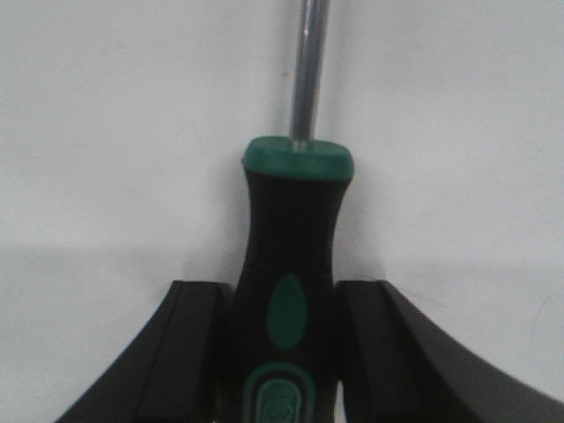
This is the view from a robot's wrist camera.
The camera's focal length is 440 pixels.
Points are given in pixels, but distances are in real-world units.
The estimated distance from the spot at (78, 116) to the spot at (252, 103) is four centimetres.
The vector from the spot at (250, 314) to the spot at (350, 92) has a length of six centimetres.
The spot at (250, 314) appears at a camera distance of ten centimetres.
